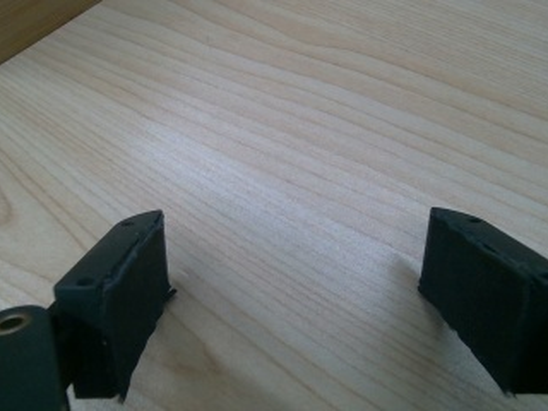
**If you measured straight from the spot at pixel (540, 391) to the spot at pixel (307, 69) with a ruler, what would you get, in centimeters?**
12.3

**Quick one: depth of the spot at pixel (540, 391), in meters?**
0.064

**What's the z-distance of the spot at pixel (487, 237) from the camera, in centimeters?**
7.2

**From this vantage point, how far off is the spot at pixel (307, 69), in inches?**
5.8

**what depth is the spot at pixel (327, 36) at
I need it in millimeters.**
158

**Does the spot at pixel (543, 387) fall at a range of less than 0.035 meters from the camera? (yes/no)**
no

